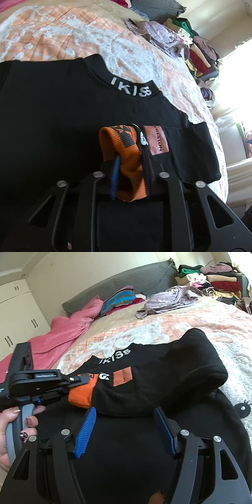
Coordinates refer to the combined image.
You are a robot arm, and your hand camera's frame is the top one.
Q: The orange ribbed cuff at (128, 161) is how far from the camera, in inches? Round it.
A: 4 inches.
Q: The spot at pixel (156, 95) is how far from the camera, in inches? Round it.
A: 9 inches.
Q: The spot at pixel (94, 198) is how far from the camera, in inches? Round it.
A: 2 inches.
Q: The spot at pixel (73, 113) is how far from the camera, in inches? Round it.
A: 5 inches.
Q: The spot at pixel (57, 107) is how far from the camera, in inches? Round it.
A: 4 inches.
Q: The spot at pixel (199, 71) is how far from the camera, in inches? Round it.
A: 57 inches.
